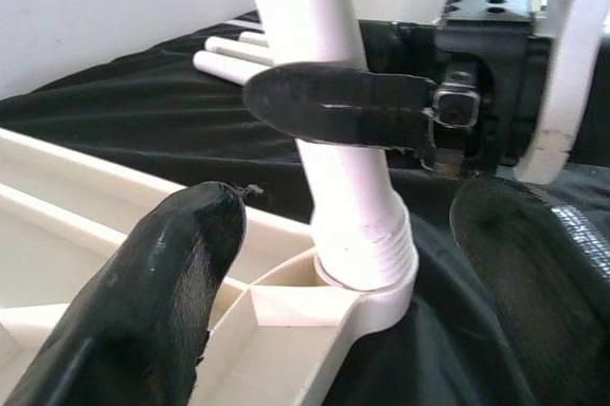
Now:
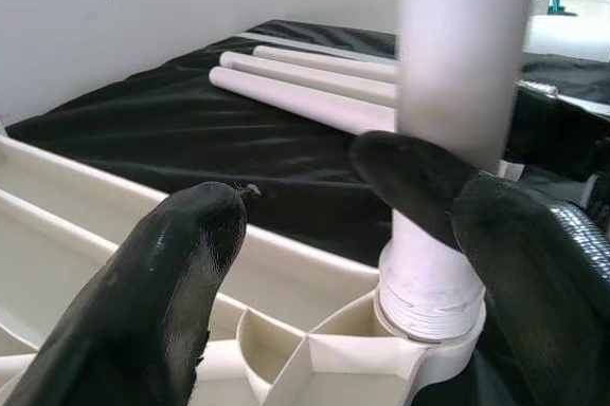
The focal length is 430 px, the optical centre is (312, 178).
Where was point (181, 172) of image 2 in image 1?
[161, 152]
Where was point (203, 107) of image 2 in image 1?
[187, 90]
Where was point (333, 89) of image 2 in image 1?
hidden
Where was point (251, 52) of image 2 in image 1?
[237, 38]
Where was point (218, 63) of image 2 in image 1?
[203, 48]
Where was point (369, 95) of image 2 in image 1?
hidden
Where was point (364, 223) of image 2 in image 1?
hidden
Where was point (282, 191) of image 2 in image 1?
[260, 172]
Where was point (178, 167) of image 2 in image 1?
[158, 147]
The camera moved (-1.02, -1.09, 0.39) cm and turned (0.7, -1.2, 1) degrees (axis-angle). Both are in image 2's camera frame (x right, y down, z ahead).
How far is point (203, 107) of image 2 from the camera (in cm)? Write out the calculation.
Match in image 1: (187, 90)
Lens distortion: small
With the camera's turn undone = (187, 90) rotated by (-0.7, 1.2, -1) degrees = (196, 98)
Shift in y = 98 - 107 = -9 px, too small to triangulate
Depth by eye ≈ 47.7 cm
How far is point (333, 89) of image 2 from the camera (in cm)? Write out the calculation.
Match in image 1: hidden, so can't triangulate
Depth by eye ≈ 44.7 cm
